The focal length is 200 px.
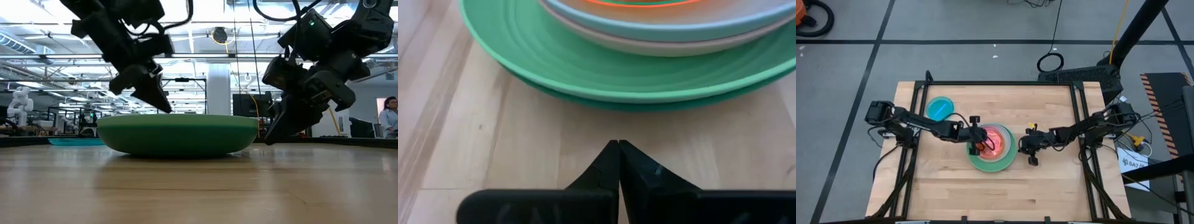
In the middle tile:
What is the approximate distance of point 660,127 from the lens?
12.7 centimetres

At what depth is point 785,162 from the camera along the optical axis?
11.0 centimetres

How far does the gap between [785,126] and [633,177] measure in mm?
107

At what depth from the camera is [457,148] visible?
0.140 m

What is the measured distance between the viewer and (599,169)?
71mm

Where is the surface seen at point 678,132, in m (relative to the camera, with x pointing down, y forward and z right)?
(0.012, 0.124, 0.049)

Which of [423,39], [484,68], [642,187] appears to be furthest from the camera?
[423,39]

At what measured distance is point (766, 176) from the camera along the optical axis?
108 millimetres

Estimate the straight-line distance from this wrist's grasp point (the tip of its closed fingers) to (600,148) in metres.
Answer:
0.019

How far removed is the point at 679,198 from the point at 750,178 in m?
0.095

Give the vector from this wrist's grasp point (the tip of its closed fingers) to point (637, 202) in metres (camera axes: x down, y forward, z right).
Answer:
(0.013, -0.038, 0.004)

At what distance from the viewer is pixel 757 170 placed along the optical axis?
110 mm

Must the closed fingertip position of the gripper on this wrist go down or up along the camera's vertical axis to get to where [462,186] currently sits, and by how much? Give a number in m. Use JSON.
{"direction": "down", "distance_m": 0.028}

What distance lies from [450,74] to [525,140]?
0.102 metres

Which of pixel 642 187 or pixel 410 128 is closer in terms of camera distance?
pixel 642 187

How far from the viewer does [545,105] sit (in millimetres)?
146

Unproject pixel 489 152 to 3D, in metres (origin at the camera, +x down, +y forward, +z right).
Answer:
(0.027, 0.135, -0.073)

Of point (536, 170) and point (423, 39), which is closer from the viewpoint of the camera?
point (536, 170)

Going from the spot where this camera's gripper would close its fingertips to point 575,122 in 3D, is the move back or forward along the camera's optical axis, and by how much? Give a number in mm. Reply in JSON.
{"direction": "forward", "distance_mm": 27}

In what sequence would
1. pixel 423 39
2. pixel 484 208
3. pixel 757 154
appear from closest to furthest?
pixel 484 208
pixel 757 154
pixel 423 39

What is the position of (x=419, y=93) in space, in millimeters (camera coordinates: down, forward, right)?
(-16, 167, -149)

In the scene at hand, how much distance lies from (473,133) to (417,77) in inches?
3.49

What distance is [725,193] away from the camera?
0.034 m

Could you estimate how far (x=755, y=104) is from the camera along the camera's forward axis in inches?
4.93

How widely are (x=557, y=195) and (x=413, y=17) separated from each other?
0.955 feet

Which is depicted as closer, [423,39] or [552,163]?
[552,163]
